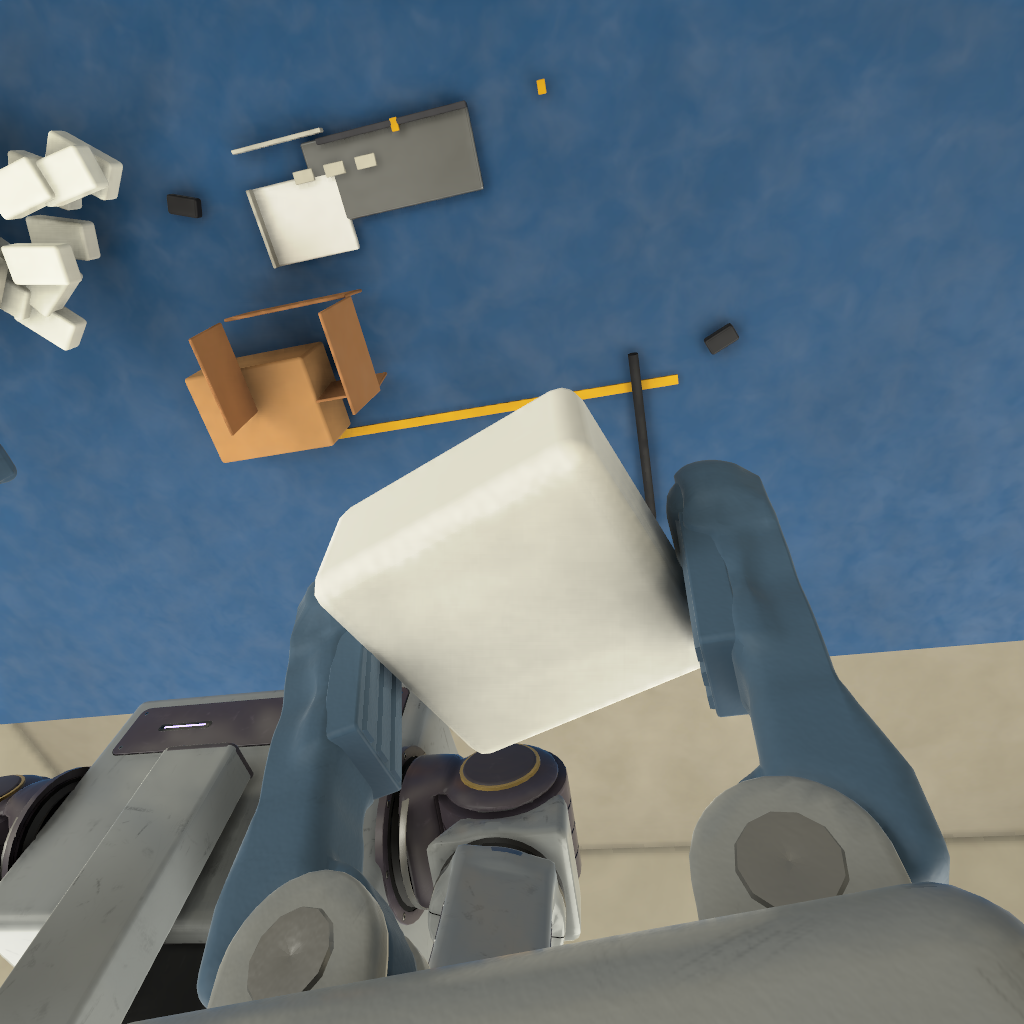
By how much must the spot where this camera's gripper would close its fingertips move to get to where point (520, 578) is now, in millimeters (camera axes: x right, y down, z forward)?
(-2, 0, -27)

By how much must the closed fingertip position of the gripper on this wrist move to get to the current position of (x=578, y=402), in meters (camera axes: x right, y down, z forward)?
(0.007, -0.027, -0.023)

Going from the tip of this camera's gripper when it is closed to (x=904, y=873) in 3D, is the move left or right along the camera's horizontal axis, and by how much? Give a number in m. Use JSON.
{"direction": "right", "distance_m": 0.030}

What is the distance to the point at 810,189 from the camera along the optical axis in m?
0.64

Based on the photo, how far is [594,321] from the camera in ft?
2.39

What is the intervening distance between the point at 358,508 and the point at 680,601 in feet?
0.18

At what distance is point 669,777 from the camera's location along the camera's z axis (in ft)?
7.37

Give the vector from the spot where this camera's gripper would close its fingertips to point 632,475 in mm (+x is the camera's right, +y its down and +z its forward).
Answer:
(152, -57, 698)

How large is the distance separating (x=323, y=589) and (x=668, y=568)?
0.05m

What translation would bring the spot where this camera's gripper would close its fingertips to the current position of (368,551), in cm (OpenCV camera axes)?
(-2.5, -0.4, -2.6)

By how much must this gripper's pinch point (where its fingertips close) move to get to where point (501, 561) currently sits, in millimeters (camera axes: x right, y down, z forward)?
(-5, -3, -29)

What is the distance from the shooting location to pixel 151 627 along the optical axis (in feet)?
3.41

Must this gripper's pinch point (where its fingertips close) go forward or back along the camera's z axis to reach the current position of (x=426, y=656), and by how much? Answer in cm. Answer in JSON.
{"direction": "back", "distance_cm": 1.8}

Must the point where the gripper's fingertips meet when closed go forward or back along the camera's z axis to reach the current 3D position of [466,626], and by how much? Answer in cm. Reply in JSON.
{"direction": "back", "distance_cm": 2.2}

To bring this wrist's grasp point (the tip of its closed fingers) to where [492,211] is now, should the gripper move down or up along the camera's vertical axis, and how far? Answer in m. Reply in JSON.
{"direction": "up", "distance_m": 0.331}

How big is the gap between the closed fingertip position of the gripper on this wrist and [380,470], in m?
0.76

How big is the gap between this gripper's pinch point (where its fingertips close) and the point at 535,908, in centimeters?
28.9

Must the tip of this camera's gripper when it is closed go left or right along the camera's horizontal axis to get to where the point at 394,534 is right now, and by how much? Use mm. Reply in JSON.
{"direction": "left", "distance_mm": 21}

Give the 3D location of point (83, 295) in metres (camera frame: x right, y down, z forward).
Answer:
(-0.518, -0.262, 0.772)

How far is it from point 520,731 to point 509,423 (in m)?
0.06
